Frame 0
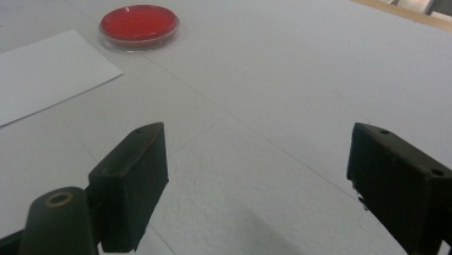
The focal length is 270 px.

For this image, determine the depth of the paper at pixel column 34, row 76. 22.6 centimeters
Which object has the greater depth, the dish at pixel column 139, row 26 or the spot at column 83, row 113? The dish at pixel column 139, row 26
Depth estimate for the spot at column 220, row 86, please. 22.2 centimeters
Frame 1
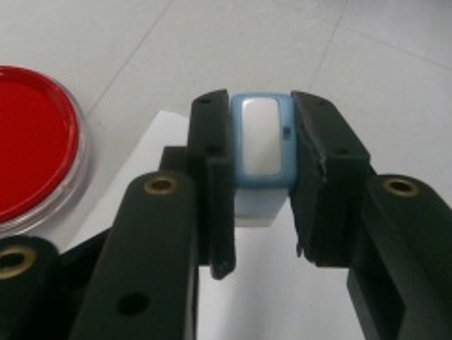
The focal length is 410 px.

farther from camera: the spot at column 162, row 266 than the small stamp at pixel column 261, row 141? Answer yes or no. No
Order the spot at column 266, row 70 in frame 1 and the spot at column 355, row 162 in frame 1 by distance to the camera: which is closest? The spot at column 355, row 162 in frame 1
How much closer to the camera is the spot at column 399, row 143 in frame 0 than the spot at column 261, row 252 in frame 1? 9.2 centimeters
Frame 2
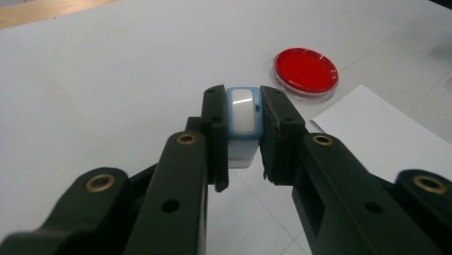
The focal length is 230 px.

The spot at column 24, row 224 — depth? 16.5 centimeters
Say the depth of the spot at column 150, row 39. 29.9 centimeters
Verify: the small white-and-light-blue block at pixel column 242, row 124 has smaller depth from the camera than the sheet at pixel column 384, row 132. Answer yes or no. Yes
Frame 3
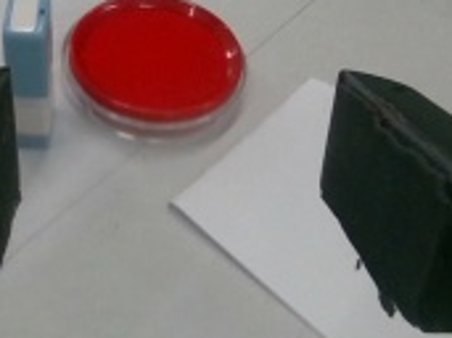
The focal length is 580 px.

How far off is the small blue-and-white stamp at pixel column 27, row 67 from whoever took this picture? 18.5 centimeters
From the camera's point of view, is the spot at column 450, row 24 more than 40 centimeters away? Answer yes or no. No
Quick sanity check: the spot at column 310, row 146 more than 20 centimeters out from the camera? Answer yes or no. Yes
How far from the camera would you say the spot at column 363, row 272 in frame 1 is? 8.5 centimeters
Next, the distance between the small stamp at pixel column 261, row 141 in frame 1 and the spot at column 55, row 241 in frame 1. 10.5 centimeters
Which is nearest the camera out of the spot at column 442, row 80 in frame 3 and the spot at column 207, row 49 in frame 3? The spot at column 207, row 49 in frame 3
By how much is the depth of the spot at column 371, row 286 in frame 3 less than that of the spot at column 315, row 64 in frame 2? 6.5 centimeters
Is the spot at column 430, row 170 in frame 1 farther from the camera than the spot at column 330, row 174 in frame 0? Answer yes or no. Yes
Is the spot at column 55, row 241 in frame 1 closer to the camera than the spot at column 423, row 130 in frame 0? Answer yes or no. Yes
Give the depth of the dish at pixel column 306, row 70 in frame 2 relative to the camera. 27.5 centimeters
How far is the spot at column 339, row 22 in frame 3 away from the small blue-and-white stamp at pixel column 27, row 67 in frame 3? 17.7 centimeters
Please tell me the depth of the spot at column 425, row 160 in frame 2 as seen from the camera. 23.2 centimeters
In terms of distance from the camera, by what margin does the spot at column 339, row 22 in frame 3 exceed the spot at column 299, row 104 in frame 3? 4.1 centimeters
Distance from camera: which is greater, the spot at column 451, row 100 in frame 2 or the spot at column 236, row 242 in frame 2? The spot at column 451, row 100 in frame 2
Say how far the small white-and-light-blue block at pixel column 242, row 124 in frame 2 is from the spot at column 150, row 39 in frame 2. 25.0 centimeters
